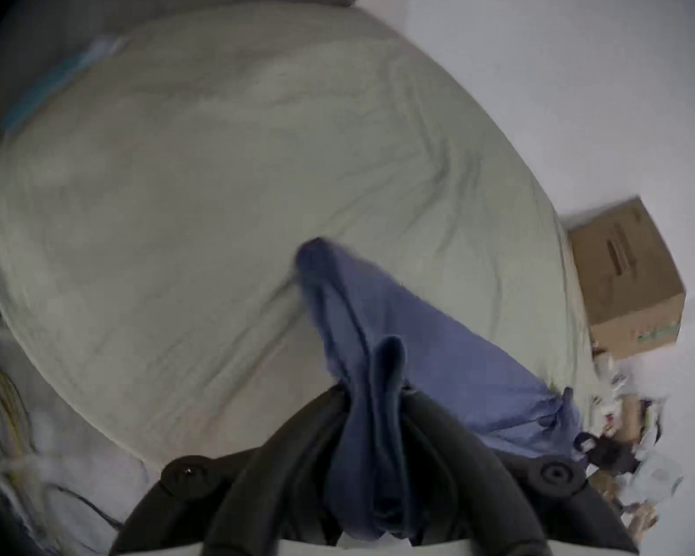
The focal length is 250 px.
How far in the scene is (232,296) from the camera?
0.480 feet

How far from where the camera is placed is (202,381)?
0.401 feet

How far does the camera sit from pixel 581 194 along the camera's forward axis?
809mm

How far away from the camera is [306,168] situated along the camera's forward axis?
0.205 m

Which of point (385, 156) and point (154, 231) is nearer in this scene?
point (154, 231)

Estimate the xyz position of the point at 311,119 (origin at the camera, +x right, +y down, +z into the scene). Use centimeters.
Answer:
(-4.2, -16.5, 22.9)

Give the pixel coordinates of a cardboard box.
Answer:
[623, 280]

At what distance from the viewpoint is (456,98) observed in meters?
0.567

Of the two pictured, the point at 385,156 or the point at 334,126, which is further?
the point at 385,156

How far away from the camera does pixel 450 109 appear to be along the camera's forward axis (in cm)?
48.4

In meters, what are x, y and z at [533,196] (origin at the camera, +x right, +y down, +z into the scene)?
(0.604, -0.269, 0.643)

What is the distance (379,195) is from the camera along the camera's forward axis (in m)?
0.241

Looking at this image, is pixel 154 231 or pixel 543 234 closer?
pixel 154 231

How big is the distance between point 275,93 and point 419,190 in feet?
0.653

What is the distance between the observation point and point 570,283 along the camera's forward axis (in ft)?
1.953

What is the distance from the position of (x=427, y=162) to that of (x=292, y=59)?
24.1cm

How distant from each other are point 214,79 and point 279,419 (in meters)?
0.303

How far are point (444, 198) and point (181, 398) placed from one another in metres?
0.340
